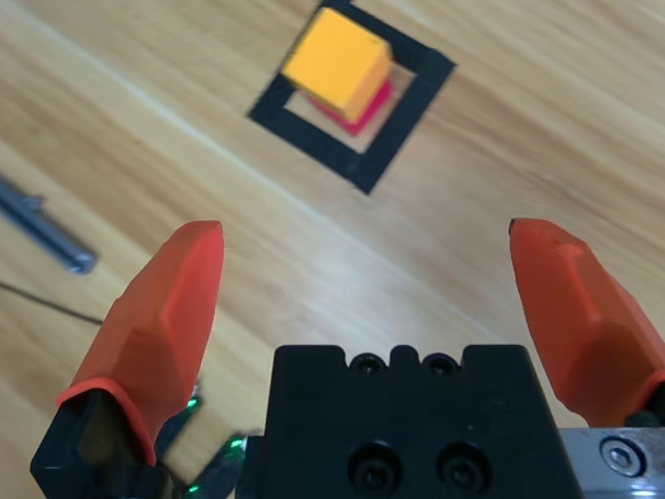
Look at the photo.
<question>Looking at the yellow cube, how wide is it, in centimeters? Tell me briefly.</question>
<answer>The true width of the yellow cube is 5 centimetres.</answer>
